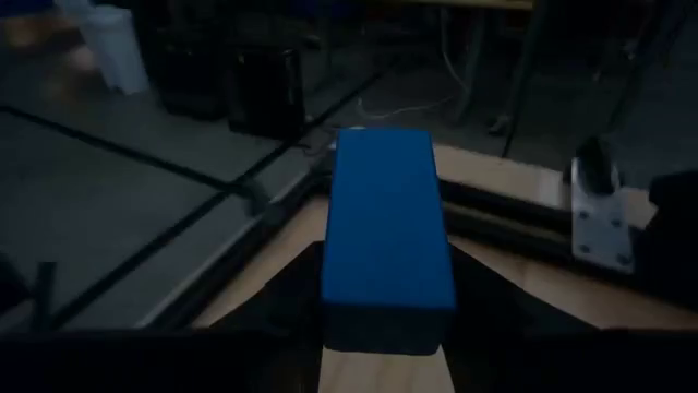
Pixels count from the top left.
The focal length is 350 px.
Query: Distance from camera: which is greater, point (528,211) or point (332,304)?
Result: point (528,211)
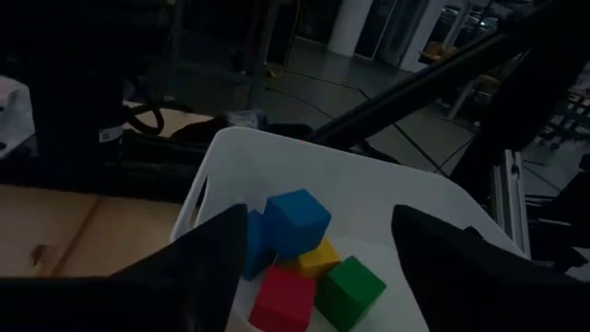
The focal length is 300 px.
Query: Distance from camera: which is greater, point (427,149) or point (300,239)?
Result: point (427,149)
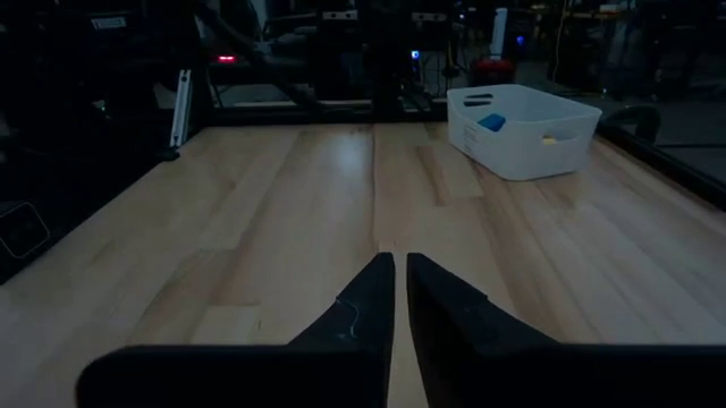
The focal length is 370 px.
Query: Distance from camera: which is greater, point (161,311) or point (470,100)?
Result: point (470,100)
